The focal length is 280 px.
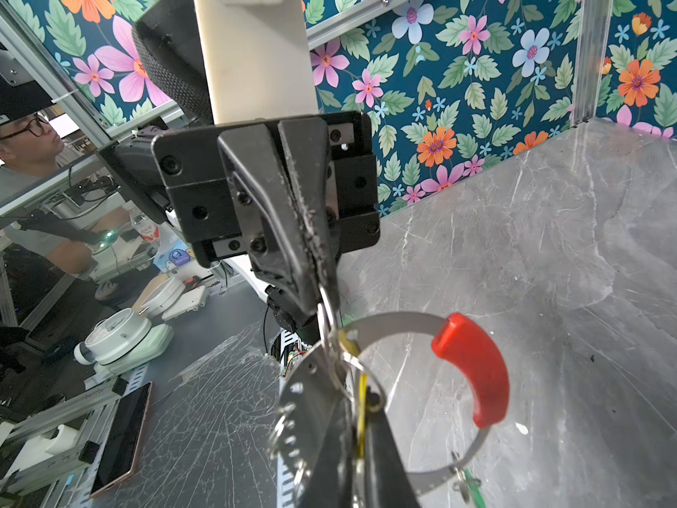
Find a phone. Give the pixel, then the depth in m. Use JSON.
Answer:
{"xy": [119, 439], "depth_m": 0.552}

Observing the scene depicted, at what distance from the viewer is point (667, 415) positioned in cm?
27.7

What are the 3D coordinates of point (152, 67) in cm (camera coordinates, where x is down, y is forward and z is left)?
(-11.2, 18.8, 11.8)

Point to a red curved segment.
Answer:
(471, 365)

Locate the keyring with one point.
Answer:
(392, 323)

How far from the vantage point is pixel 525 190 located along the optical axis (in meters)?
0.572

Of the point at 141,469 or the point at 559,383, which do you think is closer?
the point at 559,383

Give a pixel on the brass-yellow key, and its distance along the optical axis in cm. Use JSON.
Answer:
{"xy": [361, 396], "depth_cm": 8.3}

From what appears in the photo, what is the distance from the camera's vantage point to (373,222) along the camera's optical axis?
0.523ft

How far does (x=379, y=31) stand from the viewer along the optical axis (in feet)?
1.817

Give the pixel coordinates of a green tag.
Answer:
(469, 484)

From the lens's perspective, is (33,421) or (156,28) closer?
(156,28)

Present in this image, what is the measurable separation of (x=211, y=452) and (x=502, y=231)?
609mm

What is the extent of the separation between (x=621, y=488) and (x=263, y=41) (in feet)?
1.475

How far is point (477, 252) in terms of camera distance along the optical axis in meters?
0.515

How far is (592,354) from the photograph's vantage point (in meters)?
0.339

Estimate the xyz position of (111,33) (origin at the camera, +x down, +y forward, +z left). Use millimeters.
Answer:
(-355, 507, 389)

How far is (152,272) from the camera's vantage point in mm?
1199

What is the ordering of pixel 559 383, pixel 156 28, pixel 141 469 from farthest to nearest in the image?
pixel 141 469 → pixel 559 383 → pixel 156 28

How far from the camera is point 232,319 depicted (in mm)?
665

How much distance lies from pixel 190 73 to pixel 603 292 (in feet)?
1.734

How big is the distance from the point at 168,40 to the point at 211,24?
0.061m
